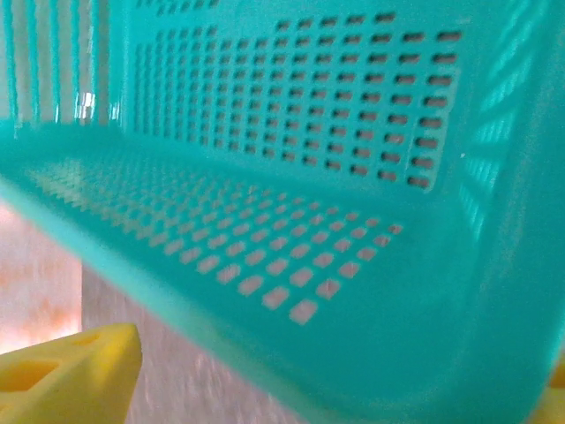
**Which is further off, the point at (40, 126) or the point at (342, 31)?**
The point at (40, 126) is the farther one.

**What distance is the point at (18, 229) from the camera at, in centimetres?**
I'd estimate 36.0 centimetres.

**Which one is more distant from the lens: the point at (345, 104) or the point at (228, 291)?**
The point at (345, 104) is further.

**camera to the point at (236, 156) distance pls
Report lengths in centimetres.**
23.3 centimetres from the camera.

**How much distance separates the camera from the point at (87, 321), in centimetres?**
Roughly 41.9 centimetres from the viewpoint.

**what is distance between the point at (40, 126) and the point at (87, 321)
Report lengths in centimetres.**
About 25.6 centimetres, straight-line.

